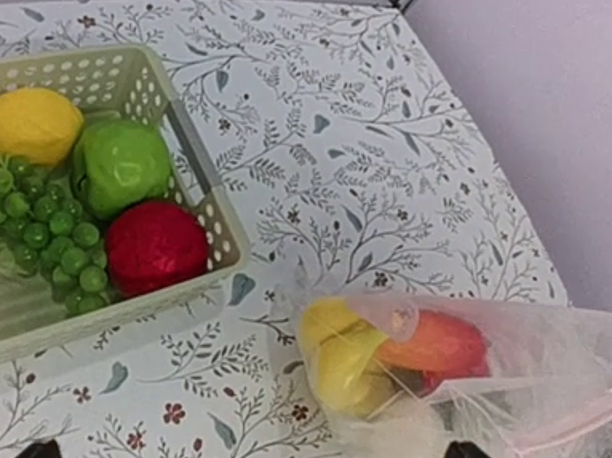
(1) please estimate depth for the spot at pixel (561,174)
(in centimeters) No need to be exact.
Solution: 72 cm
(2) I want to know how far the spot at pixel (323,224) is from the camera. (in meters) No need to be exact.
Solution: 0.53 m
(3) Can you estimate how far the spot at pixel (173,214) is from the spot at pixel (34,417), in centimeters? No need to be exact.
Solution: 17 cm
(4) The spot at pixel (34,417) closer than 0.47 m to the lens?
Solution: yes
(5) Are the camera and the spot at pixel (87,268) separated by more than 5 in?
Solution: yes
